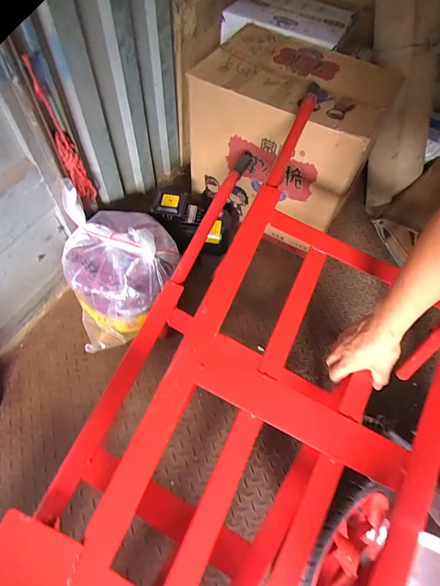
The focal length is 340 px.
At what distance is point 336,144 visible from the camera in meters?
0.914

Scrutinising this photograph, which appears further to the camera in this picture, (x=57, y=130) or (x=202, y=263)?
(x=202, y=263)

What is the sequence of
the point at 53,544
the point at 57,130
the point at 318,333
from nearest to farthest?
1. the point at 53,544
2. the point at 57,130
3. the point at 318,333

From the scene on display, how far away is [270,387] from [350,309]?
2.602 ft

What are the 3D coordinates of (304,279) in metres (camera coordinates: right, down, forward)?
(0.158, -0.025, 0.647)

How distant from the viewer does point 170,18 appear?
1.063m

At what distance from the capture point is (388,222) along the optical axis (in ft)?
4.016

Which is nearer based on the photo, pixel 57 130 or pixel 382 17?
pixel 57 130

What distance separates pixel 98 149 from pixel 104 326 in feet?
1.838

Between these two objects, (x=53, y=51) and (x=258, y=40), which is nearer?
(x=53, y=51)

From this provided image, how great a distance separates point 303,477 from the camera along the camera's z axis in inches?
26.52

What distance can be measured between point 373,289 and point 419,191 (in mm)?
402

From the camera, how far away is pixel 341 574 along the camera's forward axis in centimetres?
78.0

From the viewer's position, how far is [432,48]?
105.7 centimetres

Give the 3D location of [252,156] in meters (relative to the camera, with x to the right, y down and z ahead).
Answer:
(0.102, -0.430, 1.084)

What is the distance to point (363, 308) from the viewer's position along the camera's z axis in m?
1.231

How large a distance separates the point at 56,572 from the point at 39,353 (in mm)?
794

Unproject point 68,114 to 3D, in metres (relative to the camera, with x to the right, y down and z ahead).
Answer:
(-0.402, -0.475, 0.917)

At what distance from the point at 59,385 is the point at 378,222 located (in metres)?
1.209

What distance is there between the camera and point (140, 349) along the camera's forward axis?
0.774 metres

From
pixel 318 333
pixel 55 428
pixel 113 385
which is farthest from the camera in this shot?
pixel 318 333

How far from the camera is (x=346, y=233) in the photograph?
140.7 cm

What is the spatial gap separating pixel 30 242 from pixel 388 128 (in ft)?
3.969
